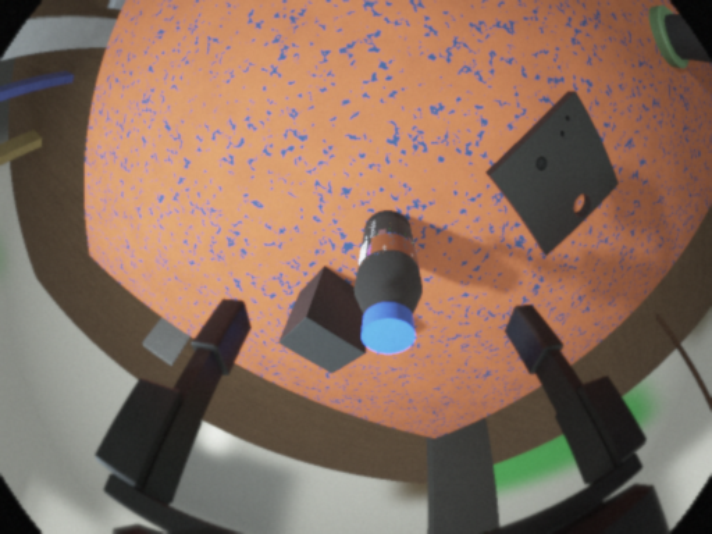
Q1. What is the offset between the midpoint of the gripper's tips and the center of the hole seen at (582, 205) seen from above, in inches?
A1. 8.5 inches

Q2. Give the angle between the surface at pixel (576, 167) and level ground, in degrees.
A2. 0°

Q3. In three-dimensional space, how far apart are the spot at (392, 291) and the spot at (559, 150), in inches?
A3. 8.2 inches

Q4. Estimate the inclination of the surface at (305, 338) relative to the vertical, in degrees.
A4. 90°

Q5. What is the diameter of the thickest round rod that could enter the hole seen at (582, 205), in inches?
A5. 1.1 inches

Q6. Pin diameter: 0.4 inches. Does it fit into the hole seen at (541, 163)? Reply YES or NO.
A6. YES

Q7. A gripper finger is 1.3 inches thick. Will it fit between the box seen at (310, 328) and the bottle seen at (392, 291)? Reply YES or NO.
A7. YES

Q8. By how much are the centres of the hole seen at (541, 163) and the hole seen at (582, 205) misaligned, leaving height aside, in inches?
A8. 3.0 inches

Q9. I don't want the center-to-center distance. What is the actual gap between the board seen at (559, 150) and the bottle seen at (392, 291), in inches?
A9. 3.5 inches

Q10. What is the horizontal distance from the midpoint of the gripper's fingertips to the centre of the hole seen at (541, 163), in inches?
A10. 6.0 inches

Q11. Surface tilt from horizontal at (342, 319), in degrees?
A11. 90°

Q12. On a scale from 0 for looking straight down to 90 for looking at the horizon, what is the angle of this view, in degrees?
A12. 34°

